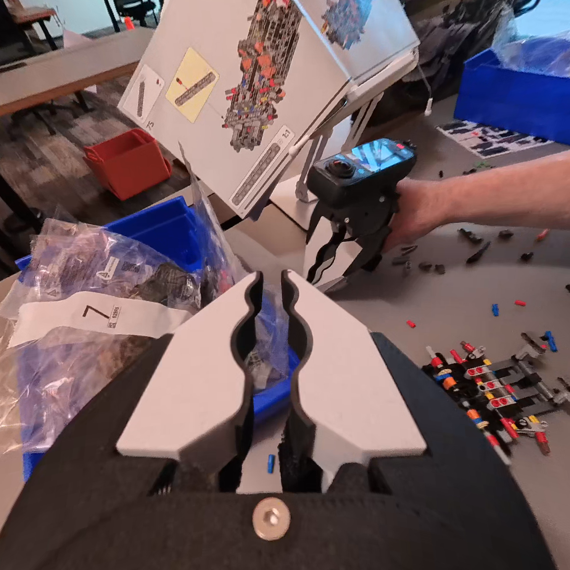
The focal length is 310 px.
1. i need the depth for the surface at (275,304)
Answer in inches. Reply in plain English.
Relative to the camera, the surface at (275,304) sits at a depth of 11.3 inches.
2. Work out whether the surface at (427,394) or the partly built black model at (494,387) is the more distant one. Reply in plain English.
Of the surface at (427,394) and the partly built black model at (494,387), the one with the larger depth is the partly built black model at (494,387).
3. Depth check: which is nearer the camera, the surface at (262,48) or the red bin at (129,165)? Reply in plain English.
Of the red bin at (129,165) and the surface at (262,48), the one nearer the lens is the surface at (262,48).
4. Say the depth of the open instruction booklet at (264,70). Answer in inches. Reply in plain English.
From the viewpoint of this photo, the open instruction booklet at (264,70) is 13.4 inches away.
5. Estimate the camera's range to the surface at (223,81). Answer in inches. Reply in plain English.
The z-distance from the camera to the surface at (223,81) is 13.7 inches.
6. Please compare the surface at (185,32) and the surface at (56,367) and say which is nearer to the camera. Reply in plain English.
In this photo, of the surface at (185,32) and the surface at (56,367), the one closer to the camera is the surface at (56,367).
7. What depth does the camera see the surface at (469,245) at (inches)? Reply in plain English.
From the viewpoint of this photo, the surface at (469,245) is 18.1 inches away.
